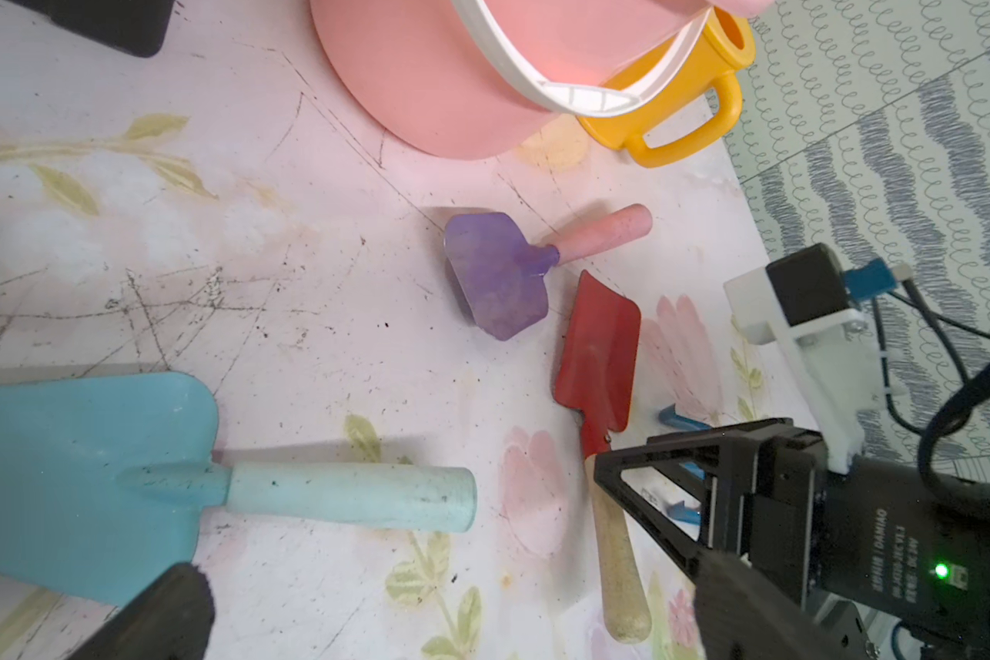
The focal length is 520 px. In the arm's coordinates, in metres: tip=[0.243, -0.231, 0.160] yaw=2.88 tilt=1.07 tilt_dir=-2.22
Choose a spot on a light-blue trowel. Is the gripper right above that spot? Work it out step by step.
Light-blue trowel: pixel (45, 477)
Going straight down, the gripper lands at: (249, 587)
Error right in the picture ~ -0.073 m
Error up in the picture ~ 0.029 m
Picture right, in the arm's axes = (cos(yaw), sin(yaw)) = (cos(2.88), sin(2.88)) = (-0.966, 0.259)
Picture up, in the arm's axes = (-sin(yaw), cos(yaw)) = (-0.259, -0.966)
Move = error right * picture right + error up * picture up = -0.073 * (-0.966, 0.259) + 0.029 * (-0.259, -0.966) = (0.063, -0.047) m
Goal = tip + move = (0.243, -0.231) + (0.063, -0.047) = (0.306, -0.278) m
Length of the move = sqrt(0.063**2 + (-0.047)**2) = 0.079 m
Lined up (within 0.02 m)? 0.079 >= 0.02, so no
